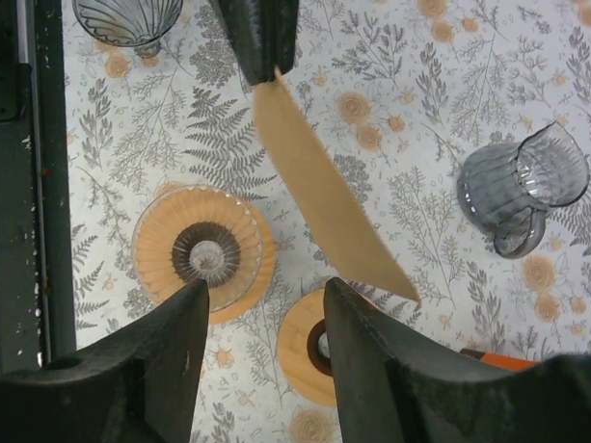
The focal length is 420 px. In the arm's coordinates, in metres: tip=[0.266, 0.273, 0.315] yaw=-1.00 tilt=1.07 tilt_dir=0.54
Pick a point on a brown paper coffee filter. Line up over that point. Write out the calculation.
Brown paper coffee filter: at (285, 135)
Going straight down, the gripper lands at: (254, 304)
Offset right in the picture ≈ 0.007 m
Offset up in the picture ≈ 0.056 m
Picture right, in the arm's axes = (cos(yaw), sin(yaw)) = (cos(-1.00), sin(-1.00)) = (0.540, -0.841)
Picture up, in the arm's axes = (-sin(yaw), cos(yaw)) = (0.841, 0.540)
Move = offset right × picture right + offset up × picture up = 0.007 × (0.540, -0.841) + 0.056 × (0.841, 0.540) = (0.051, 0.024) m
Target = tip + move = (0.266, 0.273) + (0.051, 0.024) = (0.317, 0.297) m
Length of the move = √(0.051² + 0.024²) = 0.056 m
Lined up already (within 0.02 m)? 0.056 ≥ 0.02, so no
